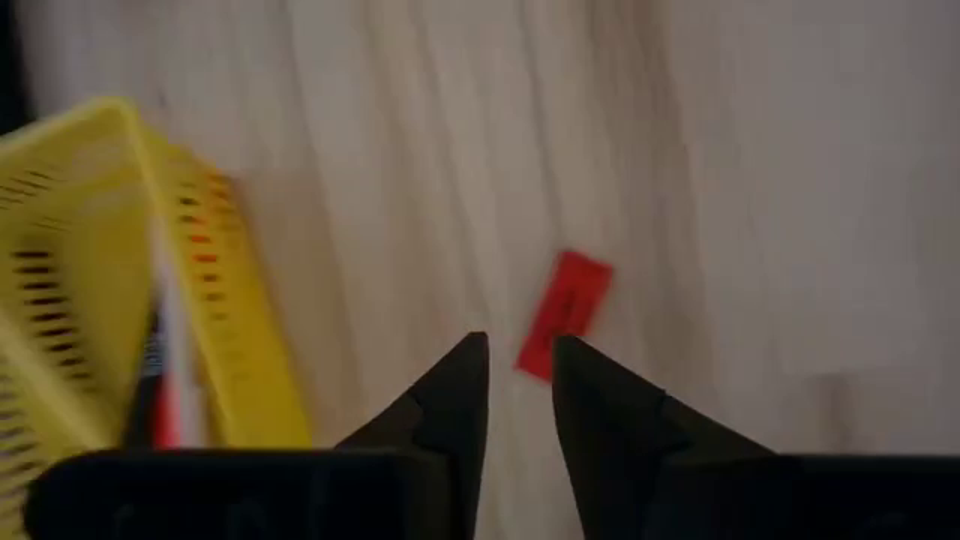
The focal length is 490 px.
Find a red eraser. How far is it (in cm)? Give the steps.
Pixel: (578, 287)
Edges: (541, 377), (588, 258)
Span in pixels = √((588 - 541)² + (377 - 258)²) = 128 px
Real span ≈ 4.9 cm
Depth = focal length · real span / span in pixels = 490 · 4.9 / 128 = 18.8 cm
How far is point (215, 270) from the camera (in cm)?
17.0
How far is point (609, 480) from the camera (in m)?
0.07
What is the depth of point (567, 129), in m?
0.19
